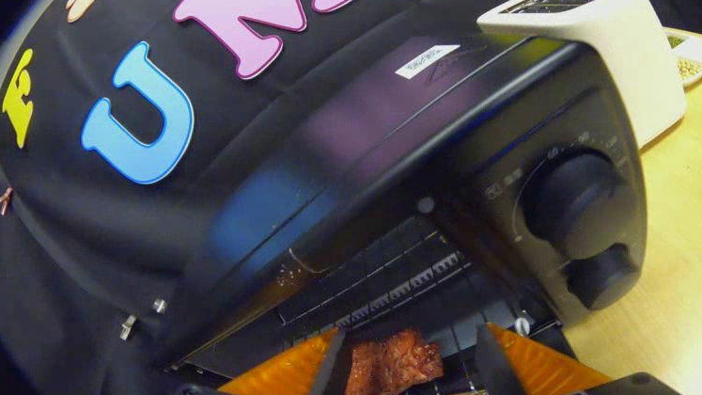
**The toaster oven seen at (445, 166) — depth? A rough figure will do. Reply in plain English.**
Roughly 7 centimetres.

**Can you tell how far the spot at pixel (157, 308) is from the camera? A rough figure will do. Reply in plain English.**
The depth is 43 centimetres.

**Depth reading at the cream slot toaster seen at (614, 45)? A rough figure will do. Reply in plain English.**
I'd estimate 13 centimetres.

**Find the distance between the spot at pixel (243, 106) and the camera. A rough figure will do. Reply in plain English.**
Approximately 58 centimetres.

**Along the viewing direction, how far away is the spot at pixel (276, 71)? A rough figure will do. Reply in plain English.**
I'd say 54 centimetres.

